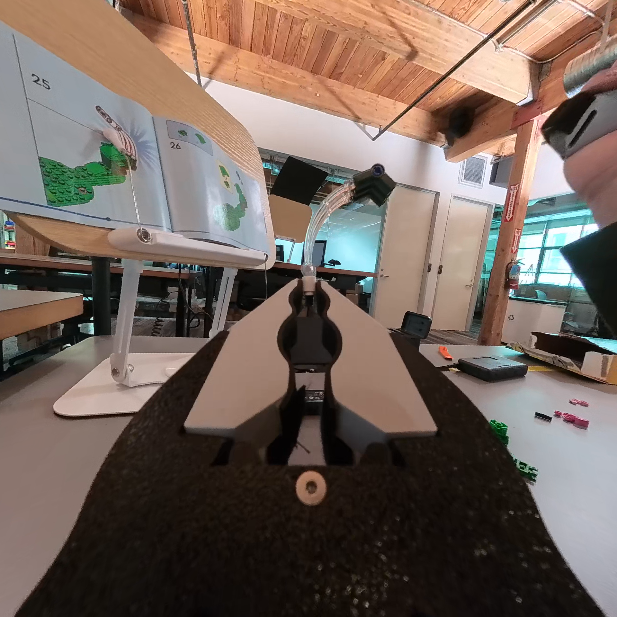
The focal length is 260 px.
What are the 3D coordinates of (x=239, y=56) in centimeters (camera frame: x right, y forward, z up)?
(-83.8, 316.1, 308.2)

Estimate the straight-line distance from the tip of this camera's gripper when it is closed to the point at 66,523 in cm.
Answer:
18.9

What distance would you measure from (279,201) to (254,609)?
1604mm

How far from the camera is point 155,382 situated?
0.970 ft

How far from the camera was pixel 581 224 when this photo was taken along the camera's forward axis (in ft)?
15.37

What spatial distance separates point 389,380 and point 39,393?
0.36 m

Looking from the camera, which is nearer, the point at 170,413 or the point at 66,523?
the point at 170,413

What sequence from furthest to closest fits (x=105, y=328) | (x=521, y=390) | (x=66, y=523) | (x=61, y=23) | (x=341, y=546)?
(x=105, y=328), (x=521, y=390), (x=61, y=23), (x=66, y=523), (x=341, y=546)

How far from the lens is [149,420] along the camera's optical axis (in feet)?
0.21

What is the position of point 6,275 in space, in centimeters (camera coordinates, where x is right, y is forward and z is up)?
(-163.4, 140.1, 18.0)

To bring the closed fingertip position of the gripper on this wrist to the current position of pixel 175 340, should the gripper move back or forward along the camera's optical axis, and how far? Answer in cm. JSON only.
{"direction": "forward", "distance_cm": 32.0}

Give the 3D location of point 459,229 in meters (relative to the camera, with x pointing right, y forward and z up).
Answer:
(2.699, 4.631, 1.411)

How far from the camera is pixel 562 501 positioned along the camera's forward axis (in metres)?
0.20

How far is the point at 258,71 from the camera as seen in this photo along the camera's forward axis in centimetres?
325.0

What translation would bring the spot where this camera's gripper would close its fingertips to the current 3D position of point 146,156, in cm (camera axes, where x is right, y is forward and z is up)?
(-15.2, 9.0, 12.7)

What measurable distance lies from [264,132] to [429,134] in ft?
8.41

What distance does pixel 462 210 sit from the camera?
4586mm

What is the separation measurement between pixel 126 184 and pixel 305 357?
1.220ft

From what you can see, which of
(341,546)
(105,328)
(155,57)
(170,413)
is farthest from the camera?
(105,328)

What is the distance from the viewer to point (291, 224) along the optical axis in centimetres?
160.0

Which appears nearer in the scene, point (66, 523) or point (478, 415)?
point (478, 415)

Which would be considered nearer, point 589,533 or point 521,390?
point 589,533

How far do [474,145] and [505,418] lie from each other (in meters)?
4.83

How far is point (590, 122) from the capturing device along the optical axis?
0.491 ft

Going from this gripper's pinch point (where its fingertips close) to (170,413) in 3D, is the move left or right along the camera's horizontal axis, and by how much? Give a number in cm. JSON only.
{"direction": "left", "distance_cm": 3.6}

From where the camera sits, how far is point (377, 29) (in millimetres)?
2400

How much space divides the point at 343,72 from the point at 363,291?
3095 mm
